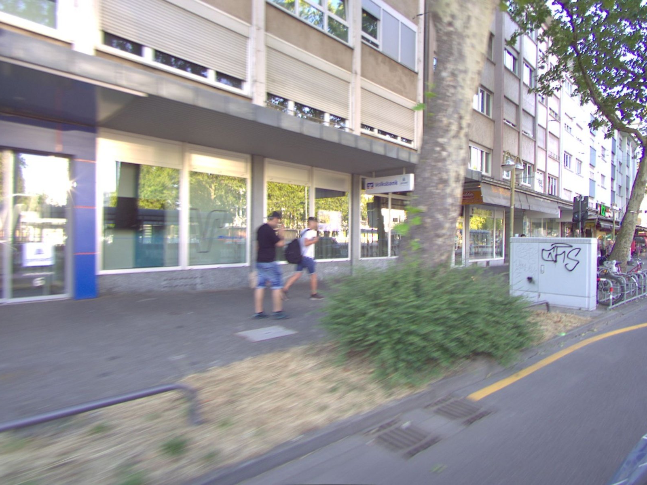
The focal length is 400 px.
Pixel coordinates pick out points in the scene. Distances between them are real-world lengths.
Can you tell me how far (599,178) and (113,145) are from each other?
4174 centimetres

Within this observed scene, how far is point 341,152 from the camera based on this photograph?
953 centimetres

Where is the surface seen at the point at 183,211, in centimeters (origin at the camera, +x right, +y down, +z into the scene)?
(-291, -62, 842)

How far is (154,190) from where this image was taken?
8.37m

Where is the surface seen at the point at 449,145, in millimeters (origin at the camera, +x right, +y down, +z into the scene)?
(1544, -1149, 4894)

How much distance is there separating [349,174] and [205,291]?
19.0ft

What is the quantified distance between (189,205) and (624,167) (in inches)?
2296

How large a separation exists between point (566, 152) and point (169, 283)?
3093 cm

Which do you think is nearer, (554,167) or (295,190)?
(295,190)

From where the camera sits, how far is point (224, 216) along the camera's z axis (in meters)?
9.38

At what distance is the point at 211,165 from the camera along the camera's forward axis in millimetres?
8909

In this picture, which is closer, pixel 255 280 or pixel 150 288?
pixel 255 280

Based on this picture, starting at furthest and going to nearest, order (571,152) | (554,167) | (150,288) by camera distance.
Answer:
(571,152) → (554,167) → (150,288)

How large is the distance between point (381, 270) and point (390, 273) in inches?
3.9

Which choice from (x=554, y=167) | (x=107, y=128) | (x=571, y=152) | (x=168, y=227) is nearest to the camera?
(x=107, y=128)

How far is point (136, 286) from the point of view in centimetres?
778

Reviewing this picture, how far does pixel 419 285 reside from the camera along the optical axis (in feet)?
15.6

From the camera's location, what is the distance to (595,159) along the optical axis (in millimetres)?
35875

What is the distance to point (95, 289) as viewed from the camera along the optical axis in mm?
7099

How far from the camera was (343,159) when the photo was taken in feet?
33.9

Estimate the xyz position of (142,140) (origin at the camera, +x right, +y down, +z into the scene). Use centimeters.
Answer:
(-351, -190, 787)

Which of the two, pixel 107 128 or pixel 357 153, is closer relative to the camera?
pixel 107 128

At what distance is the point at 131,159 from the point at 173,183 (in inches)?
42.3
